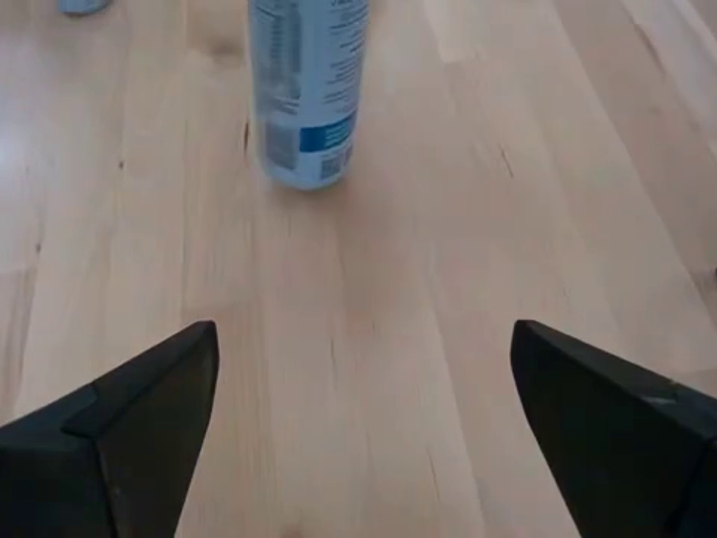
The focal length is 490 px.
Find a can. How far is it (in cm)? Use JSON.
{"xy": [308, 32], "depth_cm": 20.5}
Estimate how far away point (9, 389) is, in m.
0.27
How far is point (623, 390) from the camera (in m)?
0.07
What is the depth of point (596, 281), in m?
0.27
